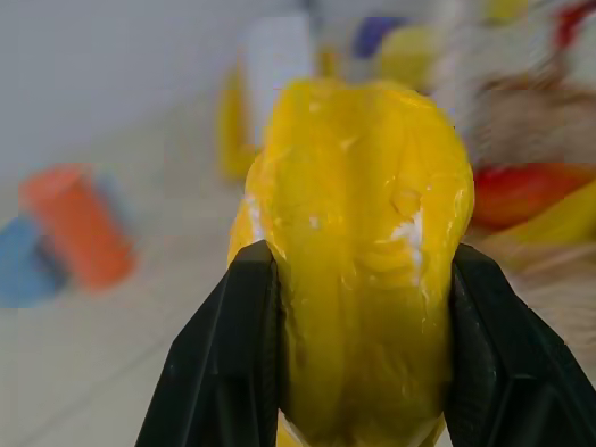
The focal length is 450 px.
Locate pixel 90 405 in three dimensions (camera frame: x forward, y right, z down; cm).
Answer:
(28.8, -13.2, 11.6)

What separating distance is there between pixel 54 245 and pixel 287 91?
35.2 cm

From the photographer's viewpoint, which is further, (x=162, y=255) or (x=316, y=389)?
(x=162, y=255)

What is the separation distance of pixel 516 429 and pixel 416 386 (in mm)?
16

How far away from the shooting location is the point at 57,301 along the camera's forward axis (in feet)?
1.225

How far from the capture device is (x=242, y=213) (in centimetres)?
10.0

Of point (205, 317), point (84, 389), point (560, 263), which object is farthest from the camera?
point (84, 389)

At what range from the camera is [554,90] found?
12.22 inches

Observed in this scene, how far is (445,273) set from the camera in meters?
0.076

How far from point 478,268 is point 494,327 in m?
0.014

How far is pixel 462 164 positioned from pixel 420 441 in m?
0.051

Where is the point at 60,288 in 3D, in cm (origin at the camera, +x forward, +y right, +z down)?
(38.5, -20.2, 5.5)

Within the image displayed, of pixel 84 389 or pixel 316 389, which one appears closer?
pixel 316 389

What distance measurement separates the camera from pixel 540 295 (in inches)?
7.90

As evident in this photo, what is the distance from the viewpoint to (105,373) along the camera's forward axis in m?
0.307

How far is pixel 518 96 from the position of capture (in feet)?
1.070

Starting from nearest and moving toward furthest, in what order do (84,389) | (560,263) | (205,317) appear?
1. (205,317)
2. (560,263)
3. (84,389)

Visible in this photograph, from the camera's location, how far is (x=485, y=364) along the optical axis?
64 millimetres

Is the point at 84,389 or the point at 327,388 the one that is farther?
the point at 84,389

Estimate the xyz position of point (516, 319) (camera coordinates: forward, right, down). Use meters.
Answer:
(0.066, 0.033, 0.014)

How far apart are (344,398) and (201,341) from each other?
0.087 ft

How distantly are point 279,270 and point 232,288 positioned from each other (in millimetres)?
10

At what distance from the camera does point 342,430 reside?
0.251 ft
